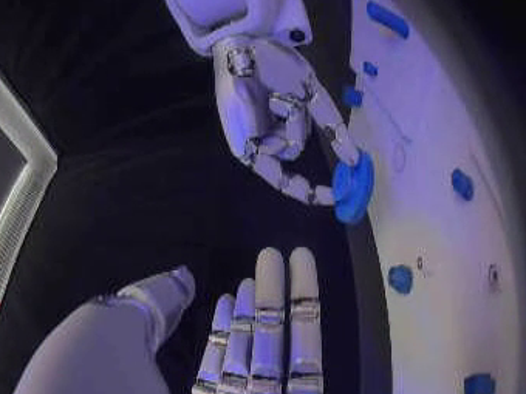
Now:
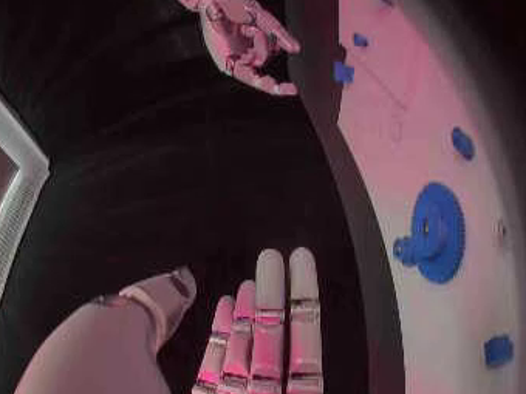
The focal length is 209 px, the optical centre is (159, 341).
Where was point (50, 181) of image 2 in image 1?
[58, 176]
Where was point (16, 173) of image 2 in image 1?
[24, 166]
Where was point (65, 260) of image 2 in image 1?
[71, 256]
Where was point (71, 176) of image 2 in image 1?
[79, 173]
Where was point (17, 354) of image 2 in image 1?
[20, 347]
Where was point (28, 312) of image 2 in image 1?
[32, 306]
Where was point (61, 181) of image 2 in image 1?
[68, 176]
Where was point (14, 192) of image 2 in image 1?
[22, 185]
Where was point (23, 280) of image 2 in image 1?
[28, 273]
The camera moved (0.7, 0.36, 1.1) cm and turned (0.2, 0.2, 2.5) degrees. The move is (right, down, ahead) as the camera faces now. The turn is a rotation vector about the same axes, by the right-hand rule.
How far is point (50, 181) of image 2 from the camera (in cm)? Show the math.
In image 1: (58, 176)
Lens distortion: too large to triangulate
Estimated depth ≈ 117.6 cm
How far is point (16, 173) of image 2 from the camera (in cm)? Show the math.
In image 1: (24, 166)
Lens distortion: too large to triangulate
Estimated depth ≈ 104.6 cm
